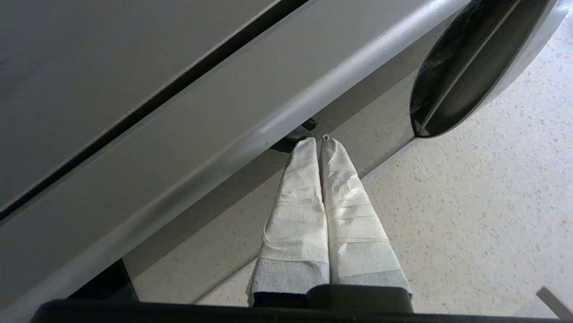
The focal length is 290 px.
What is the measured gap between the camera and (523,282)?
0.997ft

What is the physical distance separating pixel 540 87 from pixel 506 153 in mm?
101

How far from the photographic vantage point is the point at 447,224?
0.331 metres

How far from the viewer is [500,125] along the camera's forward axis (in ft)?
1.165

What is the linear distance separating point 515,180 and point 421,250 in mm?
140

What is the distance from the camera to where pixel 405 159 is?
362 mm

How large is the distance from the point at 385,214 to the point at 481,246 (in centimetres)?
10.7

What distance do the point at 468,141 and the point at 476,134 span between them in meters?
0.014

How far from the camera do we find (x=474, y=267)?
12.38 inches

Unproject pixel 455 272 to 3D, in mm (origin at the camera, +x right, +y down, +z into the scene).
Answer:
(185, 121, 316)

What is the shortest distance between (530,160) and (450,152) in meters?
0.088

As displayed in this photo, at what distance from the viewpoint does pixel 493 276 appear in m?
0.309

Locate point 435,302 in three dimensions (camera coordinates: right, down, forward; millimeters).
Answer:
(160, 151, 310)

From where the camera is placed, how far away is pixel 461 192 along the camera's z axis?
13.34 inches

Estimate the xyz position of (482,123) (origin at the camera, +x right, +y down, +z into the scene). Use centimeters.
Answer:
(24.5, -4.8, 36.0)

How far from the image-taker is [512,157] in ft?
1.121

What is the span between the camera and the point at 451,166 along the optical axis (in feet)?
1.148

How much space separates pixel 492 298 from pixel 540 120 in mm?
220
